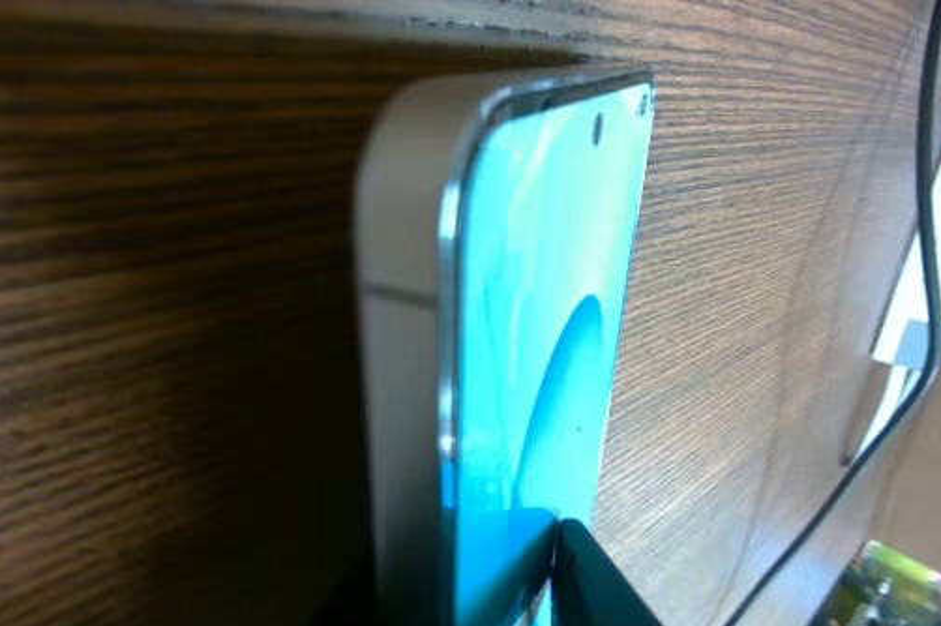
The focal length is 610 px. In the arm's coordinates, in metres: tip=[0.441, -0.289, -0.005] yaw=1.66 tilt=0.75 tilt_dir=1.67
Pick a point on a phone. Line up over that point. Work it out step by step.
Phone: pixel (497, 394)
Spot straight below the gripper: (436, 523)
Error right in the picture ~ -0.008 m (as if seen from straight overhead; perspective puts the point's pixel right of the landing spot)
Error up in the picture ~ 0.038 m
Picture right, in the arm's axes = (cos(yaw), sin(yaw)) = (cos(1.66), sin(1.66)) = (-0.089, 0.996)
Picture up, in the arm's axes = (-sin(yaw), cos(yaw)) = (-0.996, -0.089)
Move = error right * picture right + error up * picture up = -0.008 * (-0.089, 0.996) + 0.038 * (-0.996, -0.089) = (-0.037, -0.011) m
Target = tip + move = (0.441, -0.289) + (-0.037, -0.011) = (0.404, -0.300) m
Distance to move = sqrt((-0.037)**2 + (-0.011)**2) = 0.039 m
Lined up before the move (within 0.02 m)? 0.039 >= 0.02, so no
